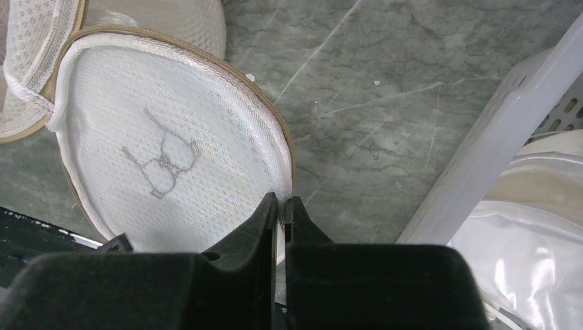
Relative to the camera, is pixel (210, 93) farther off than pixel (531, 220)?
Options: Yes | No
No
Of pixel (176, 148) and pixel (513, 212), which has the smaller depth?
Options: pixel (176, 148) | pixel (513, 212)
pixel (176, 148)
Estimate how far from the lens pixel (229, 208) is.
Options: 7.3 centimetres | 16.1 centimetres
16.1 centimetres
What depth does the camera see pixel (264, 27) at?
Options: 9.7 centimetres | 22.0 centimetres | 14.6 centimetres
22.0 centimetres
